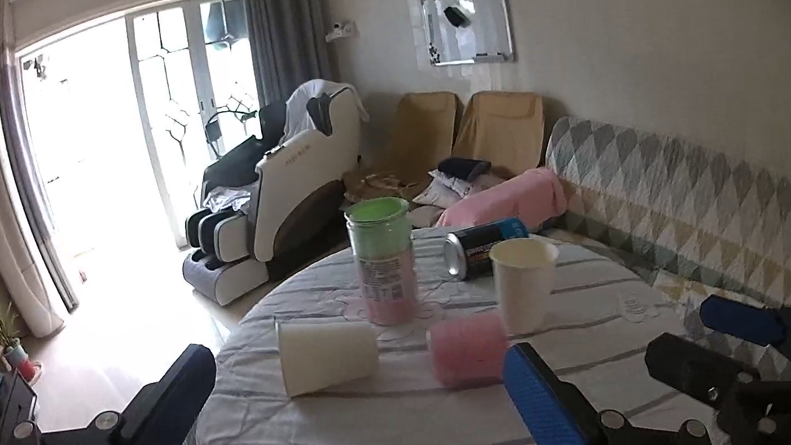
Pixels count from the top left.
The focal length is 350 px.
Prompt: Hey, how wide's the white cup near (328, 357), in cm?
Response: 6.4

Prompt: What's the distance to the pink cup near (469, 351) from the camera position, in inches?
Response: 10.9

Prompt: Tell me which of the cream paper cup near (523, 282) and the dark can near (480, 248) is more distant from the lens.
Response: dark can

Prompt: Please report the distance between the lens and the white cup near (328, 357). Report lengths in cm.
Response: 29.6

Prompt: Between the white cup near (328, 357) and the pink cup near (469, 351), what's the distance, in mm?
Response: 123

